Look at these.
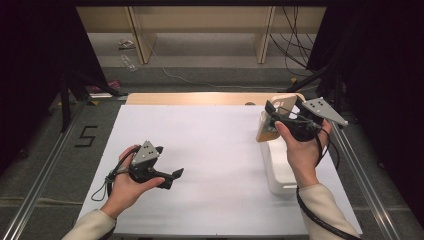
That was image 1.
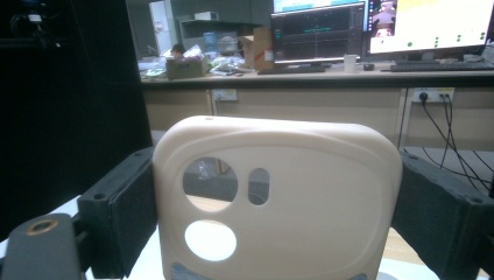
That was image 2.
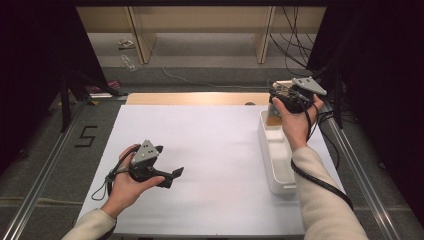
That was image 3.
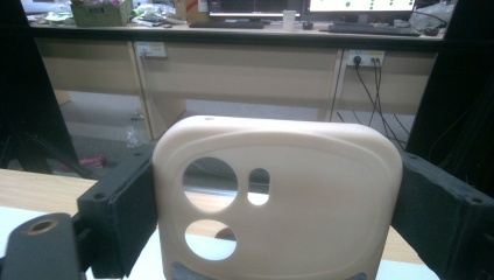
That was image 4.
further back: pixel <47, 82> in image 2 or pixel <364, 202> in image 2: pixel <47, 82> in image 2
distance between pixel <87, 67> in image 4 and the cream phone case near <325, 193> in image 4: 1.921 m
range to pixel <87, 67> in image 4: 1.616 m
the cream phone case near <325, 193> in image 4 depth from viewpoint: 0.080 m
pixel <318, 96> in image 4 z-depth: 1.472 m
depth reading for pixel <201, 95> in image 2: 1.806 m
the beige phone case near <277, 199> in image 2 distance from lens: 0.082 m
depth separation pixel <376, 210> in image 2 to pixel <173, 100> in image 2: 1.838 m
